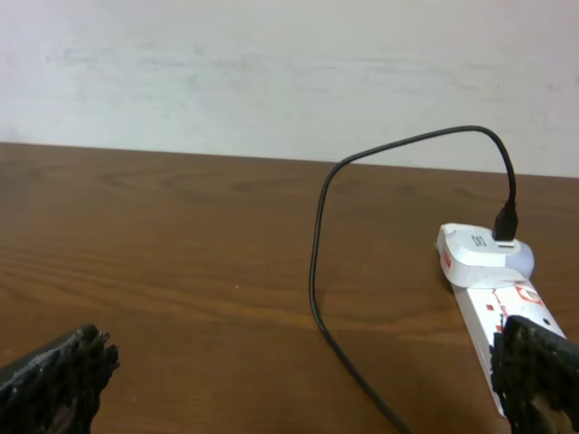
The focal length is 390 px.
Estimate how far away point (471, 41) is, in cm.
51.2
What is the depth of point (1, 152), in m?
0.660
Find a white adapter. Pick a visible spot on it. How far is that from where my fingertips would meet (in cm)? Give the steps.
Where the fingertips would meet: at (292, 358), depth ≈ 9.5 cm
White adapter: at (487, 265), depth ≈ 32.7 cm
Ahead = object depth − fingertip depth = 32.7 − 9.5 = 23.2 cm
Right of the fingertips ≈ 16.4 cm
Down from the fingertips ≈ 0.8 cm
Total distance = √(ahead² + right² + down²) = √(23.2² + 16.4² + 0.8²) = 28.4 cm
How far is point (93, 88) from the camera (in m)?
0.601
